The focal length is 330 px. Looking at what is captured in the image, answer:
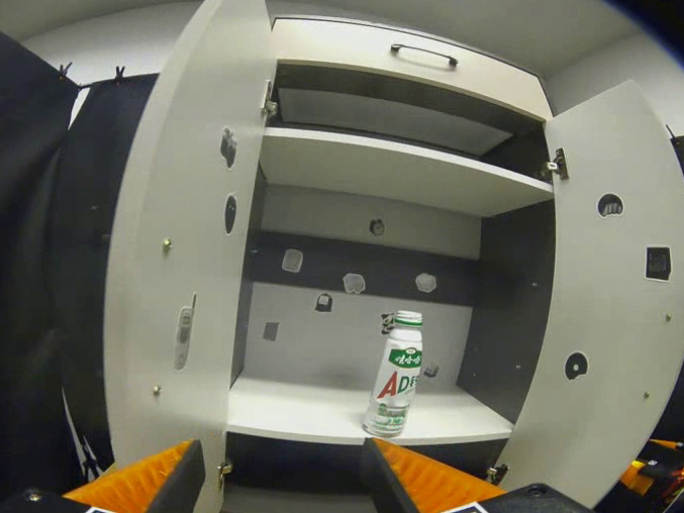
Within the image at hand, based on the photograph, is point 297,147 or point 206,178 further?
point 297,147

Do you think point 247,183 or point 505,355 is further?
point 505,355

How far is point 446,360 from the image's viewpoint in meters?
0.713

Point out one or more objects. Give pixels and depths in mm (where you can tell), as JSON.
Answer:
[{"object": "bottle", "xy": [395, 376], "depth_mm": 404}, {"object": "dark handle", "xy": [423, 53]}, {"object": "cabinet", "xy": [388, 184], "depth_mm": 628}]

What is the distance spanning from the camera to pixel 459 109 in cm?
54.8

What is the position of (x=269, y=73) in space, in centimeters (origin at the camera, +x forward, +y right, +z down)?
(41.0, -9.3, -32.0)

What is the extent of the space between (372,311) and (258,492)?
1.571ft

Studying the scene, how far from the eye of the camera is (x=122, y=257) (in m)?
0.132

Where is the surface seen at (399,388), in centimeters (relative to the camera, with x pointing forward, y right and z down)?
(40.1, 8.4, 19.9)

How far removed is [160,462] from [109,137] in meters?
1.103

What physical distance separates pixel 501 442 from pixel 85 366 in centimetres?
108.7

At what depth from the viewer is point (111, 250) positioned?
0.131m

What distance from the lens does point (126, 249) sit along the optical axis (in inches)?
5.22

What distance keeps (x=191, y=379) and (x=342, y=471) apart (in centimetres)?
48.9

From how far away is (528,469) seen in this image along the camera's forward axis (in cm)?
33.8

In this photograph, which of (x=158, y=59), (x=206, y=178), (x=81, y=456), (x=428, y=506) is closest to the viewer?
(x=428, y=506)

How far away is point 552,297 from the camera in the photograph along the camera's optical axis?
0.452 m

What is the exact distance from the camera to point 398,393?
0.400m
